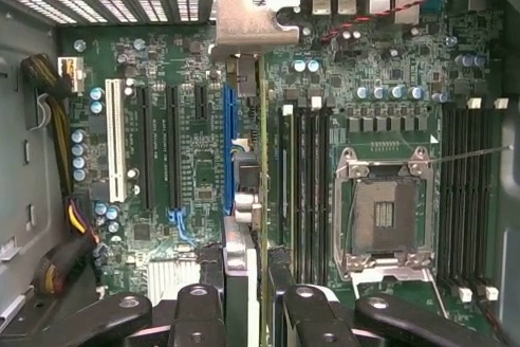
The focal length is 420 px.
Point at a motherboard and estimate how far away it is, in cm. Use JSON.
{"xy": [366, 106], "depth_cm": 30.6}
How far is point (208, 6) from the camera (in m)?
0.243
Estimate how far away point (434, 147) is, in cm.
31.1
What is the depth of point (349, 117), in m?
0.306
